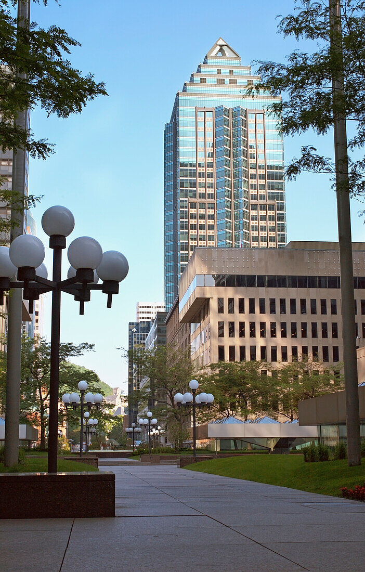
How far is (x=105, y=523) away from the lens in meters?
9.01

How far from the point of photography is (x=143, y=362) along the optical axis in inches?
2766

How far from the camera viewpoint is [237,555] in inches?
253

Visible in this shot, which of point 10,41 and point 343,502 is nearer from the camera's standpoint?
point 10,41

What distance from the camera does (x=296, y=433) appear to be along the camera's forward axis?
3803cm

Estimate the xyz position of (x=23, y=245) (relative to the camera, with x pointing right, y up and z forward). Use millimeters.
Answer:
(-2614, 672, 10633)

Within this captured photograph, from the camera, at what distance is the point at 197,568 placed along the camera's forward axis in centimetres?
580

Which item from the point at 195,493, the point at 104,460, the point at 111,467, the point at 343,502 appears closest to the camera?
the point at 343,502

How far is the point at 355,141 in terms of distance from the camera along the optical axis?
19.3 metres

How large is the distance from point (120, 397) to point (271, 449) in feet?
130

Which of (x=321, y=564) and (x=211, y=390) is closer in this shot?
(x=321, y=564)

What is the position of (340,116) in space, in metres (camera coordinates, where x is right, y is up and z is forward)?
(4.77, 5.10, 19.45)

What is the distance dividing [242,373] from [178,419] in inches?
388

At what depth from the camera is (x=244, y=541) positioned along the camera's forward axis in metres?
7.34

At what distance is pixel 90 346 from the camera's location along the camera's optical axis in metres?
58.4

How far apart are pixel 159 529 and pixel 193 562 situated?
97.7 inches

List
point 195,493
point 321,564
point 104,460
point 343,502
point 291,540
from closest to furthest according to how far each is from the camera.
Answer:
point 321,564 → point 291,540 → point 343,502 → point 195,493 → point 104,460

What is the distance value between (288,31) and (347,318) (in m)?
8.68

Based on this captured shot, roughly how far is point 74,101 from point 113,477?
21.0ft

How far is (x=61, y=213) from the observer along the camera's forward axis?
37.9 feet

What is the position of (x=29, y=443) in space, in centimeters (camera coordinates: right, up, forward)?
(-1531, -1578, 6481)

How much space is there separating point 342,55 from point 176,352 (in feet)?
188

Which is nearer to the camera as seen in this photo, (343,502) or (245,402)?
(343,502)
